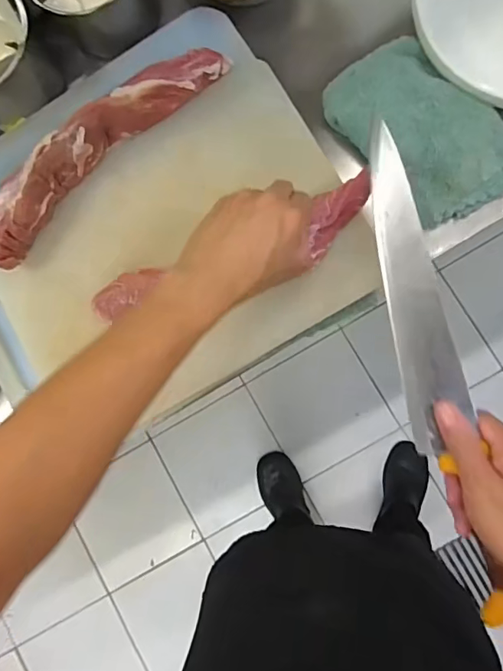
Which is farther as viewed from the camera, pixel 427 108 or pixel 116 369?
pixel 427 108

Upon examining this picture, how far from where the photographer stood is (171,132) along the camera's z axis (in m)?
0.480

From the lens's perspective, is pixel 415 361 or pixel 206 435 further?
pixel 206 435

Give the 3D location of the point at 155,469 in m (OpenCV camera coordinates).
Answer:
(-0.270, 0.372, 1.416)

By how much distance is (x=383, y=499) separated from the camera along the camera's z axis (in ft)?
4.346

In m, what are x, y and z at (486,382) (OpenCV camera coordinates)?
(0.625, 0.121, 1.324)

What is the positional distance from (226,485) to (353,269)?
1044mm

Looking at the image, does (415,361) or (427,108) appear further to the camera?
(427,108)

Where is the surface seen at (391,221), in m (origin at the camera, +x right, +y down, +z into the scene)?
(0.116, -0.096, 0.406)

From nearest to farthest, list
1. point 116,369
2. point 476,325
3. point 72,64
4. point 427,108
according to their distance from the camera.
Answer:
point 116,369 < point 427,108 < point 72,64 < point 476,325

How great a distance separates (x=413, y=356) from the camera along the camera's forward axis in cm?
41.3

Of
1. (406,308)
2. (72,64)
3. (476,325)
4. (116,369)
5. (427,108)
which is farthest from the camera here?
(476,325)

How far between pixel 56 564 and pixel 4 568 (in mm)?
1310

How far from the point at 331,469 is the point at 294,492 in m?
0.118

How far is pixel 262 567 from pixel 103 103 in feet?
2.100

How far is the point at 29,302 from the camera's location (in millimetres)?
509

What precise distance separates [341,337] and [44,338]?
0.894 metres

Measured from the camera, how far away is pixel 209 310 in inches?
13.65

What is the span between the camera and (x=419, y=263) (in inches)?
15.87

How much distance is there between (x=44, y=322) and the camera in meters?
0.521

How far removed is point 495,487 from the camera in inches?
14.18

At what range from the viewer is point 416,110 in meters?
0.458

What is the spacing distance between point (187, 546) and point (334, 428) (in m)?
0.525
